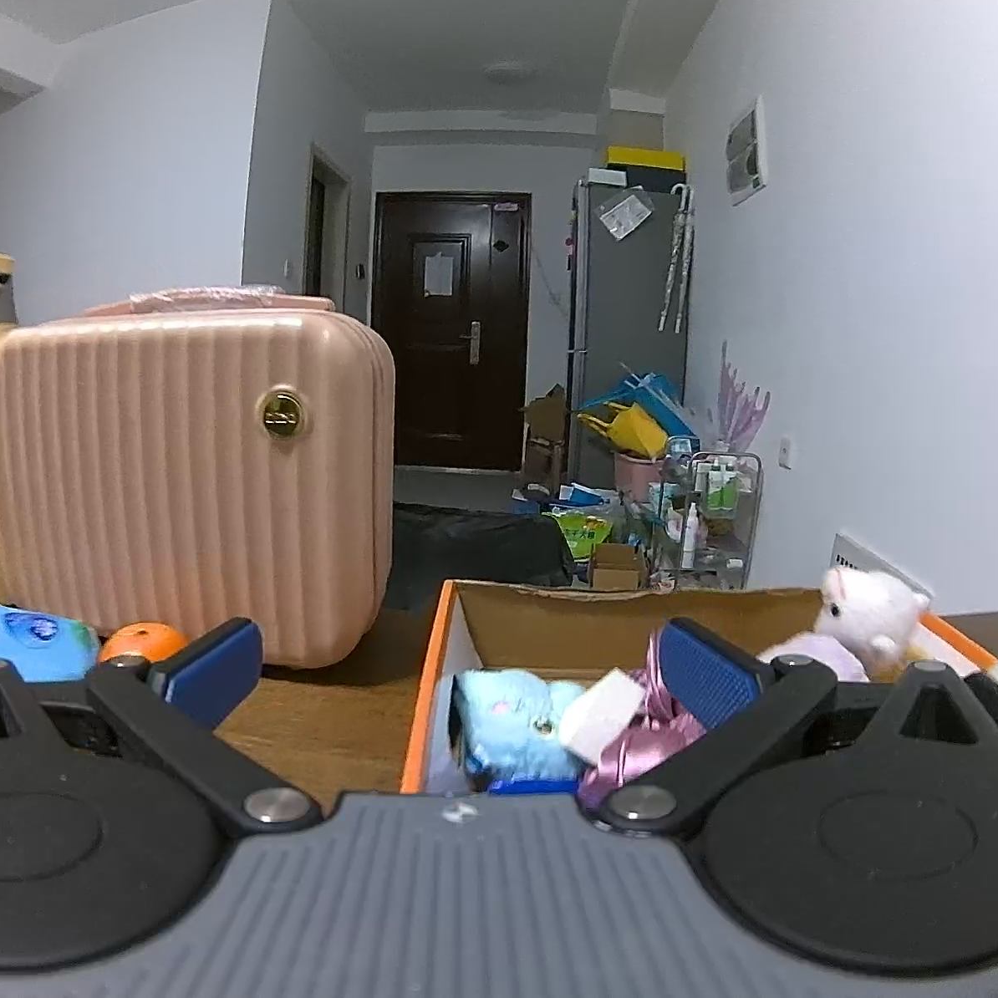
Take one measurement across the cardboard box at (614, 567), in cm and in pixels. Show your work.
Real size ≈ 18.8 cm
Edge pixels: (590, 567), (643, 567)
Size in the image = 643 - 590 = 53 px
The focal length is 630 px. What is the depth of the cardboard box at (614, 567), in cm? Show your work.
Depth = focal length × real size / size in the image = 630 × 18.8 / 53 = 223.5 cm
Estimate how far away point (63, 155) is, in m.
2.385
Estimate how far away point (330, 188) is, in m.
3.804
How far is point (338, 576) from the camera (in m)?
0.375
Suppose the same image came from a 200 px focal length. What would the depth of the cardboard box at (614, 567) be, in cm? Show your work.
Depth = focal length × real size / size in the image = 200 × 18.8 / 53 = 70.9 cm
